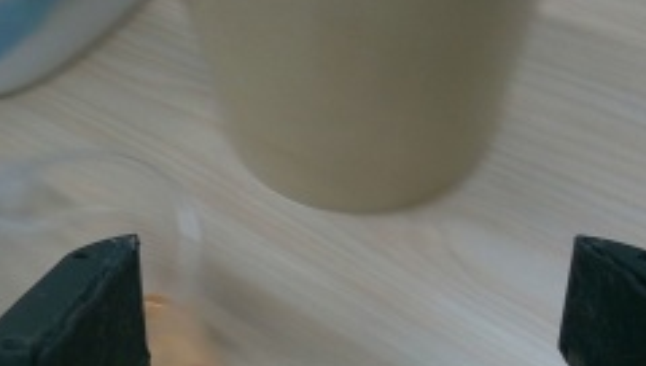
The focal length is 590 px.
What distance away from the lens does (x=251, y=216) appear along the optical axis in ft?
0.85

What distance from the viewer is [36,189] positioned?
270mm

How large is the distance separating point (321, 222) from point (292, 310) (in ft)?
0.15

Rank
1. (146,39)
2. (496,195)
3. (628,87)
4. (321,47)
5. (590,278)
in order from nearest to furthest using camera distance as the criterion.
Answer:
(590,278), (321,47), (496,195), (628,87), (146,39)

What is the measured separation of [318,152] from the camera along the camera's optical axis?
232 mm

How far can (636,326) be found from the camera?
0.08 m

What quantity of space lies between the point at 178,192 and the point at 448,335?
13.5cm

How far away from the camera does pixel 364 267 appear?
9.47 inches

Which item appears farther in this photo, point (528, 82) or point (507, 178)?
point (528, 82)

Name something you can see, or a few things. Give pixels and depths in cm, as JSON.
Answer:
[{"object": "cup", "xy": [181, 361], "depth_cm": 21.0}]

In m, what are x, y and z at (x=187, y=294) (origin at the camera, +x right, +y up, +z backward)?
(-0.056, -0.046, -0.234)

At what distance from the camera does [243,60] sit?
0.705ft

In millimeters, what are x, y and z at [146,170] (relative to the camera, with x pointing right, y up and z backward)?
(-84, 6, -277)

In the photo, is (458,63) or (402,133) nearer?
(458,63)

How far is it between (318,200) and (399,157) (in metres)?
0.04

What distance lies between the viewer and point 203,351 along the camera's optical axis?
0.711 ft

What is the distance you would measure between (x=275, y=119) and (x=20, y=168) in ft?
0.46

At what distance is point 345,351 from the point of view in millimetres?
217
